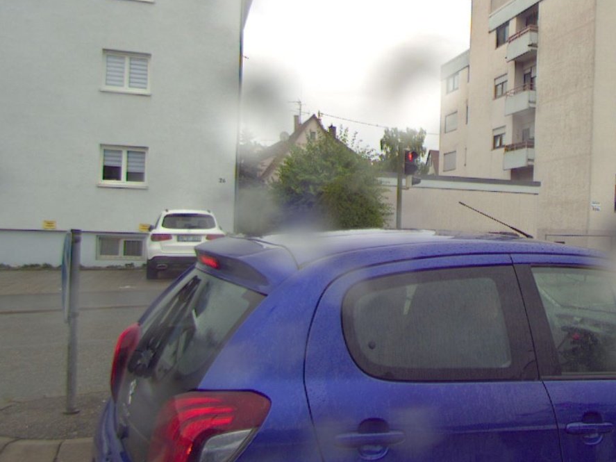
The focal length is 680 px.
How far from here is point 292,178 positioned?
1816cm

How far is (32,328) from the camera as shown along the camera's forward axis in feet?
67.6

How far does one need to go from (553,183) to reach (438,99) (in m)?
22.0

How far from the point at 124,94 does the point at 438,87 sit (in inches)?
1353

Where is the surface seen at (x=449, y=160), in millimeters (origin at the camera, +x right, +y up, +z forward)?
(10322, 4908, 48634)

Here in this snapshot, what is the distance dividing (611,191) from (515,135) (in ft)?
26.6

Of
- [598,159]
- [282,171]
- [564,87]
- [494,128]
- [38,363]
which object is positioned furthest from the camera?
[494,128]

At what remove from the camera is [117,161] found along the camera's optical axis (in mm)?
21046

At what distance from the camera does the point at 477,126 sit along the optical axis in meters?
39.1

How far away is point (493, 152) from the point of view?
121 ft

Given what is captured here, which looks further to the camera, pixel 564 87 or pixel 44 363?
pixel 564 87

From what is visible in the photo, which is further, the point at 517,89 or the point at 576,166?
the point at 517,89

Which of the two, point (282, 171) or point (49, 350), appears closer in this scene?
point (282, 171)

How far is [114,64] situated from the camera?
69.2 feet

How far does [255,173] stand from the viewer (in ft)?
215

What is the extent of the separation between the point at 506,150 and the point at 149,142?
1985 centimetres

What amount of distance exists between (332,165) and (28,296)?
9421mm

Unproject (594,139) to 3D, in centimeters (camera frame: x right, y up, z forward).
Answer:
(1224, 377, 2770)

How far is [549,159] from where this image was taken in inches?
1209

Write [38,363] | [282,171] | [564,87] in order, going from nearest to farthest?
[282,171] < [38,363] < [564,87]

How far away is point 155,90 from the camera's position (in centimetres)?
2103

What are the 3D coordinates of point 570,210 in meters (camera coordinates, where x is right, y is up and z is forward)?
(11.59, 0.88, 28.82)

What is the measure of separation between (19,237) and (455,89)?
34241 millimetres
